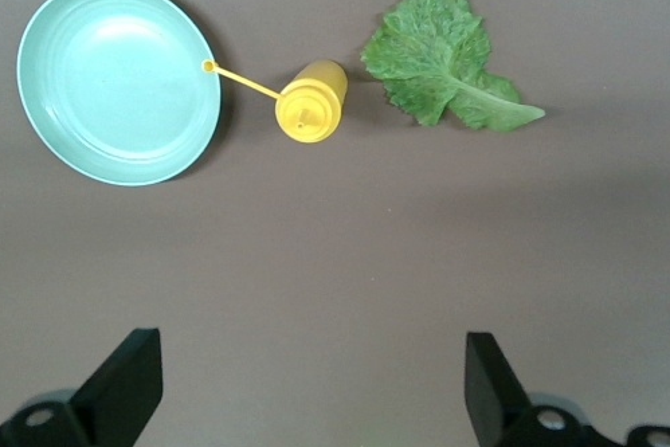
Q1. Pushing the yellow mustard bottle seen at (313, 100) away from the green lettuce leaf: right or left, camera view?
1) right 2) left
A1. 2)

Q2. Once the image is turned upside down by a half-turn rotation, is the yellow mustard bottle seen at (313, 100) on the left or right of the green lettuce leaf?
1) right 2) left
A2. 1)

